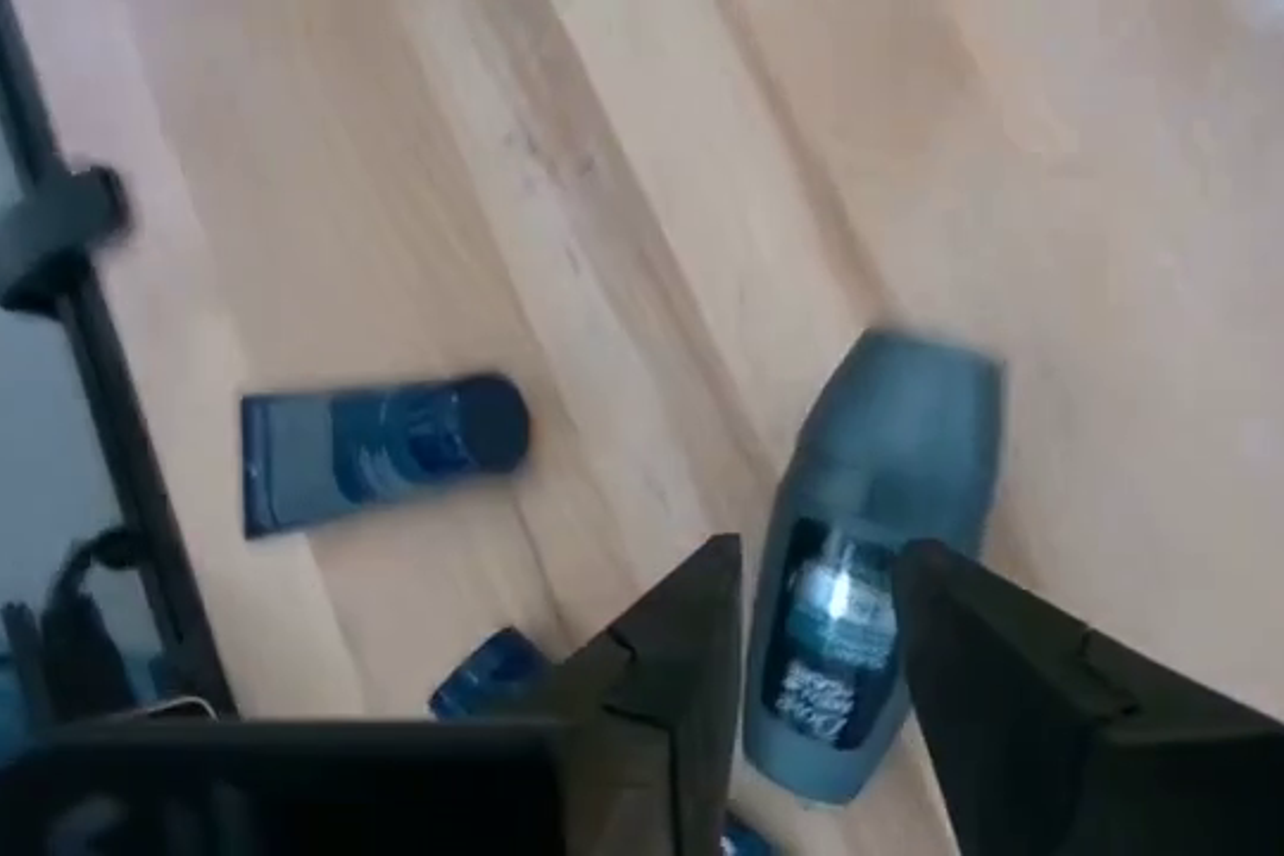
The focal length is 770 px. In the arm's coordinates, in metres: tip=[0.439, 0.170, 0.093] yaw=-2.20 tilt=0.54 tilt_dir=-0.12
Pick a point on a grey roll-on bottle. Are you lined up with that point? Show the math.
Grey roll-on bottle: at (888, 486)
Spot straight below the gripper: (863, 548)
Error right in the picture ~ 0.006 m
Error up in the picture ~ 0.013 m
Picture right, in the arm's axes = (cos(yaw), sin(yaw)) = (cos(-2.20), sin(-2.20)) = (-0.589, -0.808)
Picture up, in the arm's axes = (-sin(yaw), cos(yaw)) = (0.808, -0.589)
Move = error right * picture right + error up * picture up = 0.006 * (-0.589, -0.808) + 0.013 * (0.808, -0.589) = (0.007, -0.013) m
Goal = tip + move = (0.439, 0.170) + (0.007, -0.013) = (0.446, 0.157) m
Distance to move = sqrt(0.007**2 + (-0.013)**2) = 0.015 m
Lined up (within 0.02 m)? 0.015 < 0.02, so yes
